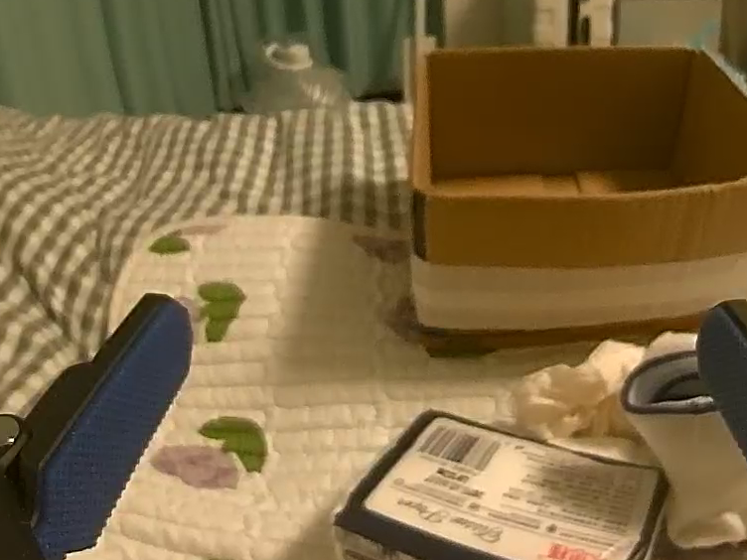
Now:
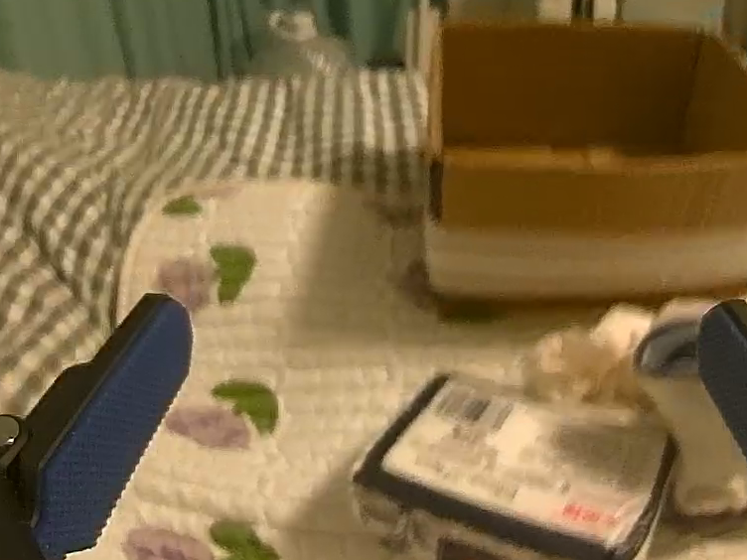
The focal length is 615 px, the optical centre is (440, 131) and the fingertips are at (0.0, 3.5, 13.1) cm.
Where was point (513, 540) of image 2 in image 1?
out of view
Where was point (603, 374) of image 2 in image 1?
[593, 409]
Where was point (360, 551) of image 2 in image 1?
out of view
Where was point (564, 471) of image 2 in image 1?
[550, 511]
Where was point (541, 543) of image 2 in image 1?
out of view
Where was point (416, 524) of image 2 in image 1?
out of view
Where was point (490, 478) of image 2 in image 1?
[475, 520]
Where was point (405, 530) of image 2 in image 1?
out of view
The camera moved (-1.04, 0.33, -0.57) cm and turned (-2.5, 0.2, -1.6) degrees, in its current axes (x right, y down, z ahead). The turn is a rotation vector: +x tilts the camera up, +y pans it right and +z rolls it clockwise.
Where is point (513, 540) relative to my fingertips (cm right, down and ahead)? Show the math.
In image 1: out of view, so can't triangulate
Estimated depth ≈ 17.5 cm
Right of the camera ≈ 2.5 cm
Down from the camera ≈ 14.0 cm
From the fingertips = (right, down, depth) − fingertips = (2.5, 14.0, 17.5) − (0.0, 3.5, 13.1) = (2.5, 10.5, 4.4) cm
Between the fingers? no
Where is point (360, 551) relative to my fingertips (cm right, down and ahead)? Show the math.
In image 1: out of view, so can't triangulate
Estimated depth ≈ 21.3 cm
Right of the camera ≈ -3.4 cm
Down from the camera ≈ 17.7 cm
From the fingertips = (right, down, depth) − fingertips = (-3.4, 17.7, 21.3) − (0.0, 3.5, 13.1) = (-3.4, 14.2, 8.2) cm
Between the fingers? no
